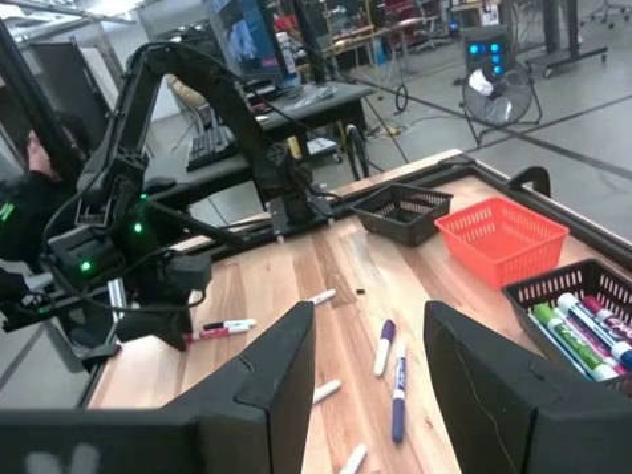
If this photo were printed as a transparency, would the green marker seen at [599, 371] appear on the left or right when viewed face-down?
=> left
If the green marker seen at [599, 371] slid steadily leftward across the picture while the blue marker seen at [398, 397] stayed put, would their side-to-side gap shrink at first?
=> yes
